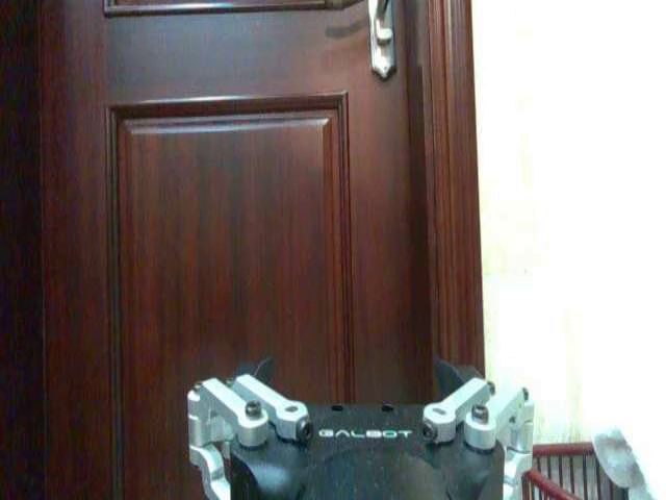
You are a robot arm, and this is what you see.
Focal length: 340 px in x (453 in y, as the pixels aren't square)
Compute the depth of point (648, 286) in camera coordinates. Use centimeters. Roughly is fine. 54 cm
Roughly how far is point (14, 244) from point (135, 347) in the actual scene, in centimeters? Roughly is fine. 23 cm
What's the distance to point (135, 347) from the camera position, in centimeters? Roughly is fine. 62 cm
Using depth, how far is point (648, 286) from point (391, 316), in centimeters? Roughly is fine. 41 cm
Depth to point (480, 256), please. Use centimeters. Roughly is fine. 51 cm
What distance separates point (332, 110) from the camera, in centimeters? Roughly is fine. 64 cm
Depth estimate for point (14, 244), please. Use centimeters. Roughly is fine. 55 cm
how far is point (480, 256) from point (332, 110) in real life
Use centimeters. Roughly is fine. 33 cm
